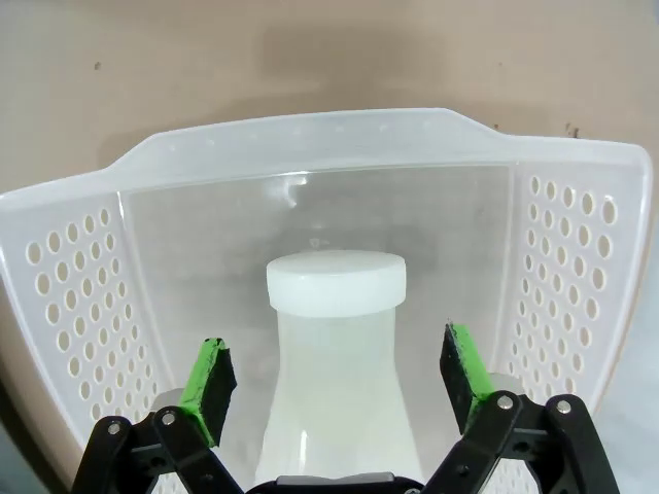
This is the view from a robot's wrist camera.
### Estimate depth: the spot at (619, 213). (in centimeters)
10 centimeters

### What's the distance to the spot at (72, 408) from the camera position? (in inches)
5 inches

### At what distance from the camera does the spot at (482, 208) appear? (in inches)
6 inches

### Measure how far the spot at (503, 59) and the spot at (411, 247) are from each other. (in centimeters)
10 centimeters

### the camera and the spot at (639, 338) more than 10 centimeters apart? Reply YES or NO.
YES

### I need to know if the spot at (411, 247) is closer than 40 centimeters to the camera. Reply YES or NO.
YES

